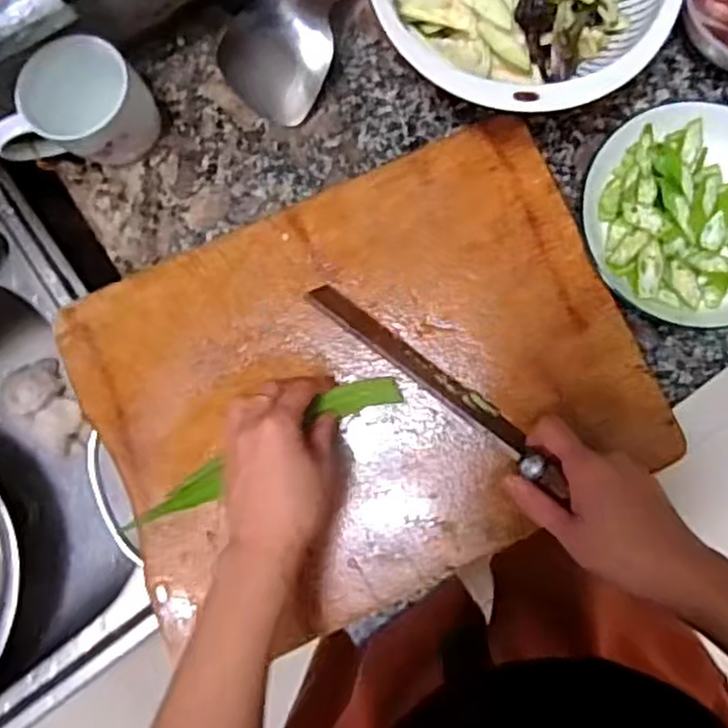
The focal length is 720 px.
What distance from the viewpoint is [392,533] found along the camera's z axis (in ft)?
1.774

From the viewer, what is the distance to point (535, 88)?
17.63 inches

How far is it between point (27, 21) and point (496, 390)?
0.405 m

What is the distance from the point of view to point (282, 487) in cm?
45.8

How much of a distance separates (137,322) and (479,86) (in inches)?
11.98

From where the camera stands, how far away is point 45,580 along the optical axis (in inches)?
31.17

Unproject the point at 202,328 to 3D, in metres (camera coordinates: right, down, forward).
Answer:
(-0.118, -0.029, 0.558)

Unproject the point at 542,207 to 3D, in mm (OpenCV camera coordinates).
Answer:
(137, -120, 530)

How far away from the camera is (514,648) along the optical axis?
50.3cm

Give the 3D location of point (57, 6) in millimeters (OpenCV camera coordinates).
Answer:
(-201, -236, 474)

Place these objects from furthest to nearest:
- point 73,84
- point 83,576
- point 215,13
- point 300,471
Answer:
point 83,576 > point 215,13 > point 73,84 > point 300,471

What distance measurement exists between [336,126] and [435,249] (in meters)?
0.135

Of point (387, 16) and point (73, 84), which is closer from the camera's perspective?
point (387, 16)

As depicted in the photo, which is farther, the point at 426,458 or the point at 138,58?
the point at 138,58

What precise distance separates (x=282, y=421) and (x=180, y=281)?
0.521ft

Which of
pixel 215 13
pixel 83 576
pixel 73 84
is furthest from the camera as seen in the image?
pixel 83 576

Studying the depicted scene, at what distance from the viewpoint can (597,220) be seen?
0.527 m

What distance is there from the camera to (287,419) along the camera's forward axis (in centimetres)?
47.0

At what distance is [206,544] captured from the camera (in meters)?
0.548

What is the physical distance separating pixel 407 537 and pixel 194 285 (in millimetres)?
243

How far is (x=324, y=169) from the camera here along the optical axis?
0.575 meters

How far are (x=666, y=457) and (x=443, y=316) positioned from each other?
0.193 metres

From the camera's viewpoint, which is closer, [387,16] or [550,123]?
[387,16]
